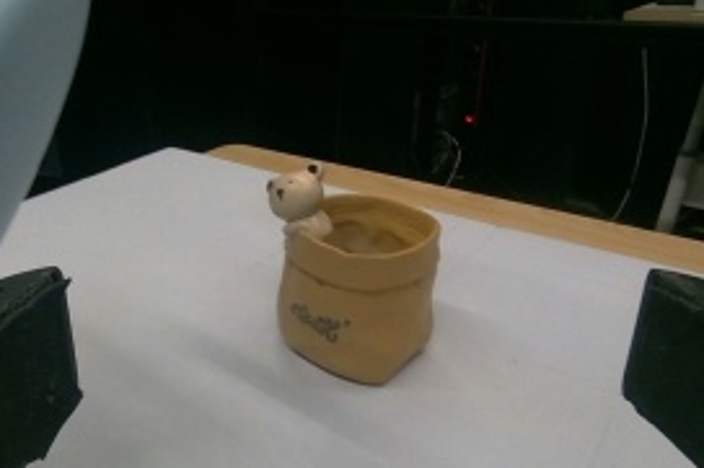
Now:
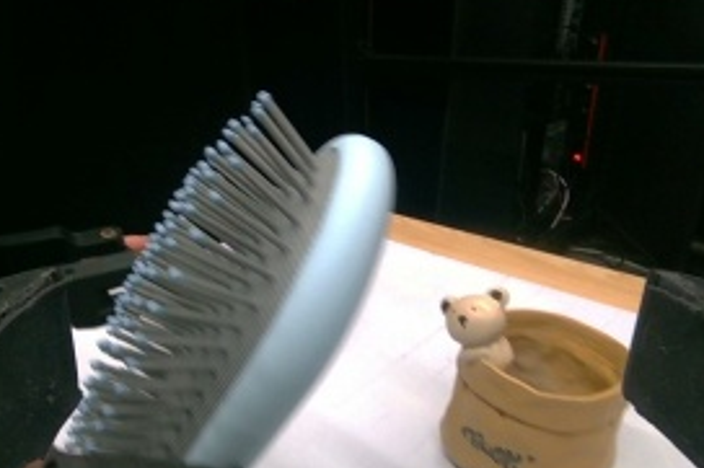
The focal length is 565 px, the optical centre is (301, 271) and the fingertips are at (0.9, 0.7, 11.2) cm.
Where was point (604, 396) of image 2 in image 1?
[404, 253]
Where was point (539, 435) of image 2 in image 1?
[352, 297]
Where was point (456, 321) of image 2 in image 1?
[275, 195]
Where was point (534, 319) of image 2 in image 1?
[359, 202]
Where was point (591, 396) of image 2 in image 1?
[392, 253]
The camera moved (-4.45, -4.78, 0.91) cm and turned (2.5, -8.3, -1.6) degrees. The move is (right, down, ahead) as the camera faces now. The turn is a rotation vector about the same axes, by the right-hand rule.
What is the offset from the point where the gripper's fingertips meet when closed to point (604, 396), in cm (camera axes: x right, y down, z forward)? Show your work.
In image 1: (404, 253)
Lens distortion: small
Without the rotation = (404, 253) rotated by (-2.5, 8.3, 1.6) degrees = (492, 282)
Shift in y = 282 - 396 = -114 px
Pixels from centre = 282 - 271 = 11 px
Depth = (focal length * move down - pixels from centre * move ahead) / shift = (565 * (-4.78) - 11 * 0.91) / (-114) = (-2700.7 - 10.01) / (-114) = -2710.71 / (-114) = 23.8 cm
Right of the camera = (x - centre x) * depth / focal length = (604 - 301) * 23.8 / 565 = 12.8 cm
Down from the camera = (y - centre y) * depth / focal length = (396 - 271) * 23.8 / 565 = 5.3 cm
Offset = (right, down, depth) - fingertips = (12.8, 5.3, 23.8) - (0.9, 0.7, 11.2) = (11.9, 4.6, 12.6) cm
Is that point where the fingertips would close? no
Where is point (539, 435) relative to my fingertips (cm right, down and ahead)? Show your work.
In image 1: (352, 297)
Lens distortion: small
Without the rotation = (352, 297) rotated by (-2.5, 8.3, 1.6) degrees = (435, 325)
Shift in y = 325 - 435 = -110 px
Pixels from centre = 325 - 271 = 54 px
Depth = (focal length * move down - pixels from centre * move ahead) / shift = (565 * (-4.78) - 54 * 0.91) / (-110) = (-2700.7 - 49.14) / (-110) = -2749.84 / (-110) = 25.0 cm
Right of the camera = (x - centre x) * depth / focal length = (539 - 301) * 25.0 / 565 = 10.5 cm
Down from the camera = (y - centre y) * depth / focal length = (435 - 271) * 25.0 / 565 = 7.3 cm
Offset = (right, down, depth) - fingertips = (10.5, 7.3, 25.0) - (0.9, 0.7, 11.2) = (9.6, 6.6, 13.8) cm
Is that point where the fingertips would close? no
